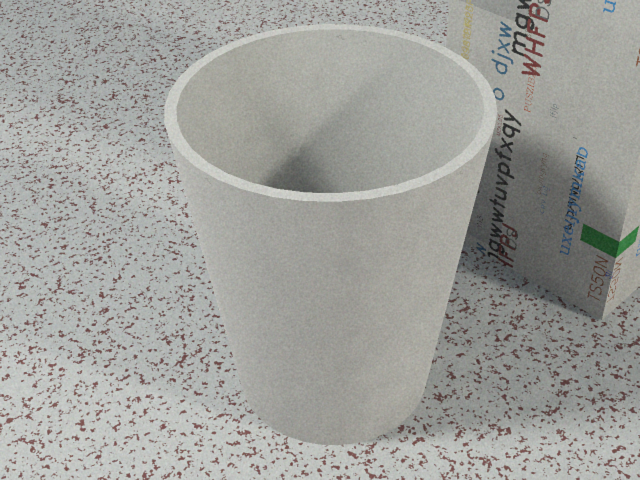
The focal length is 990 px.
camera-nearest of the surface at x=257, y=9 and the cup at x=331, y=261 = cup at x=331, y=261
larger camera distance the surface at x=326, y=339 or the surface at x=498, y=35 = surface at x=498, y=35
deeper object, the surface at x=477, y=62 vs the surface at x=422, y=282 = surface at x=477, y=62
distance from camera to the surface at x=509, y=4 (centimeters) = 28.5
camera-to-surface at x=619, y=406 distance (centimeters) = 29.1
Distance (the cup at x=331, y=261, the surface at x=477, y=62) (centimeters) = 10.9
